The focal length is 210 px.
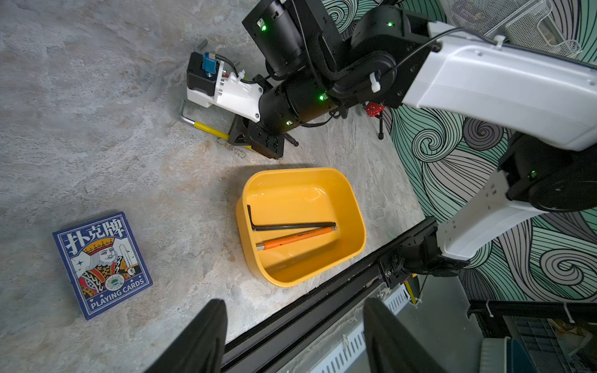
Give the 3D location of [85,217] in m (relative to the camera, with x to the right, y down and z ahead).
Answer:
(-0.245, 0.030, 0.244)

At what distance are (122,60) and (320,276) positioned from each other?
47.4cm

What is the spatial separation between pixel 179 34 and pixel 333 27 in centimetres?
33.7

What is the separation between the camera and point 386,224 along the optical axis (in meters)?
0.574

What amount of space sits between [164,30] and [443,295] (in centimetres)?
91.8

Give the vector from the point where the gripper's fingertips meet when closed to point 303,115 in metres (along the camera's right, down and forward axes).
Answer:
(0.012, -0.143, 0.181)

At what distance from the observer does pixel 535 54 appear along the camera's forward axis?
196 millimetres

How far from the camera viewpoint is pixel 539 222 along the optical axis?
557mm

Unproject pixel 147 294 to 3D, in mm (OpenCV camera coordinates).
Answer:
(-178, 118, 252)

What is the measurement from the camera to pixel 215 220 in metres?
0.325

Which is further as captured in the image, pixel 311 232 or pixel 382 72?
pixel 311 232

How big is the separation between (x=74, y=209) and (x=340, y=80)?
0.331 meters

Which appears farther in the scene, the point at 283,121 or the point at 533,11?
the point at 533,11

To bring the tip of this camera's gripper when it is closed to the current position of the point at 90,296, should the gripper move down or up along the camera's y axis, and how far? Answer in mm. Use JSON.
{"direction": "down", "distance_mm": 50}

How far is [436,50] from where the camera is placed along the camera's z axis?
18.7 cm

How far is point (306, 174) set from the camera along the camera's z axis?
391 millimetres

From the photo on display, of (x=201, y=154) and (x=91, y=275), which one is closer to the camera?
(x=91, y=275)

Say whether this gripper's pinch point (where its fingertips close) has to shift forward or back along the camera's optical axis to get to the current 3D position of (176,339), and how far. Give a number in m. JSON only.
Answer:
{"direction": "back", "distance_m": 0.025}

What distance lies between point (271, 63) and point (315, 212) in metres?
0.274

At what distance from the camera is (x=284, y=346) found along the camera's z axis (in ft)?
1.068

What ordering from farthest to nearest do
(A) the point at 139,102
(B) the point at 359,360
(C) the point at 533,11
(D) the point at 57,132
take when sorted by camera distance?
(C) the point at 533,11
(B) the point at 359,360
(A) the point at 139,102
(D) the point at 57,132

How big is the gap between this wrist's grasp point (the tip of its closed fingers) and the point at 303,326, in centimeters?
30.5

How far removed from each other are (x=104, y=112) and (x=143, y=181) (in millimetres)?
106

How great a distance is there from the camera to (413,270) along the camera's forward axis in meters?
0.496

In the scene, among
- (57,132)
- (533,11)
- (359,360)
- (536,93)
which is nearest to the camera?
(536,93)

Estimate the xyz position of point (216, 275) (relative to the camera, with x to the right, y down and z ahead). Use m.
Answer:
(-0.113, 0.115, 0.301)

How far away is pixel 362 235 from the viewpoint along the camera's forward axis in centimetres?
40.6
